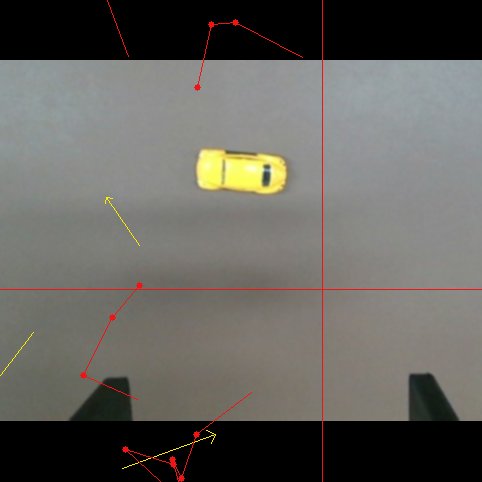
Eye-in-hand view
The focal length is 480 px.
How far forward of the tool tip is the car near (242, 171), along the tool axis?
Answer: 15.6in
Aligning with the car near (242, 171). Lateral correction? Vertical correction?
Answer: 2.2in left, 2.3in up
